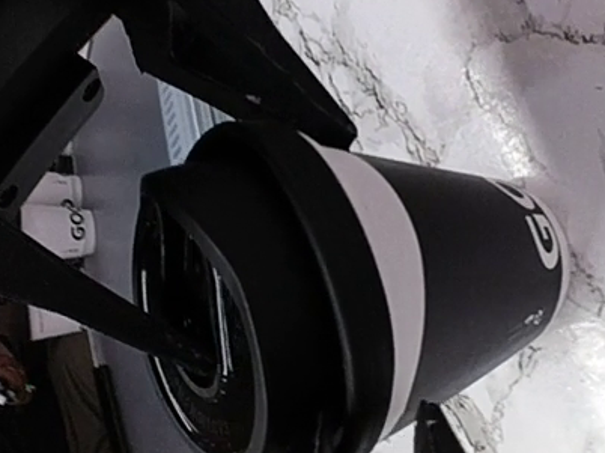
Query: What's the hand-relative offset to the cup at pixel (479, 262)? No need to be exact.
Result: right: 2 centimetres, up: 2 centimetres, forward: 3 centimetres
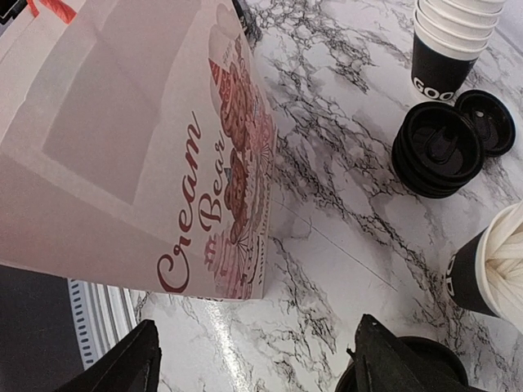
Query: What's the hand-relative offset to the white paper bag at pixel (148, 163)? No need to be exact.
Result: left: 4 centimetres, up: 6 centimetres, forward: 3 centimetres
